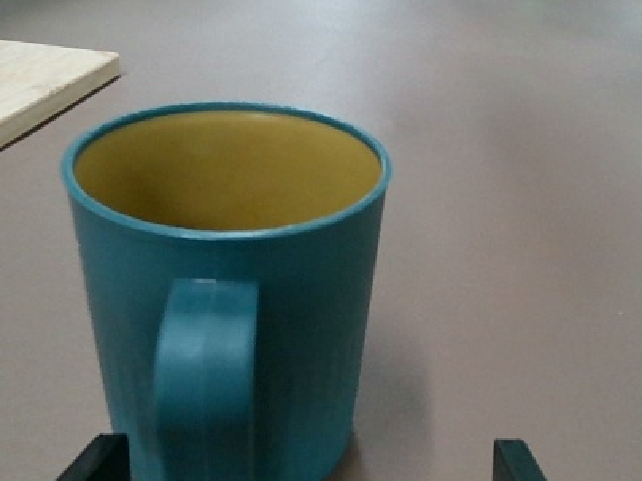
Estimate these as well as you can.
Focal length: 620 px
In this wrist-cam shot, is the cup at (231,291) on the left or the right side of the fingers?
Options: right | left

left

